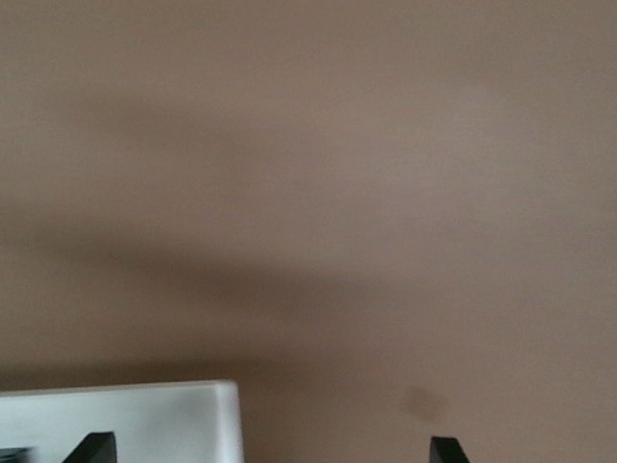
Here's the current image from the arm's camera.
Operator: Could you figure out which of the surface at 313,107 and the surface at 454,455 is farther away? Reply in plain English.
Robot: Given the surface at 313,107 and the surface at 454,455, the farther one from the lens is the surface at 313,107.
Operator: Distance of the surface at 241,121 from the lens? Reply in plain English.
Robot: Relative to the camera, the surface at 241,121 sits at a depth of 0.420 m.
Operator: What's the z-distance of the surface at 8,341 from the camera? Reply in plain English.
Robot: The surface at 8,341 lies at roughly 0.436 m from the camera.
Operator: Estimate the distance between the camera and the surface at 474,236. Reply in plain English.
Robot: The surface at 474,236 sits 0.411 m from the camera.
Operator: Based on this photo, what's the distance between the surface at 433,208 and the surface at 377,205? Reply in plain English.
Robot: Between the surface at 433,208 and the surface at 377,205, the distance is 0.043 m.
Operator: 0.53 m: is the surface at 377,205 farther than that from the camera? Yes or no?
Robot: No
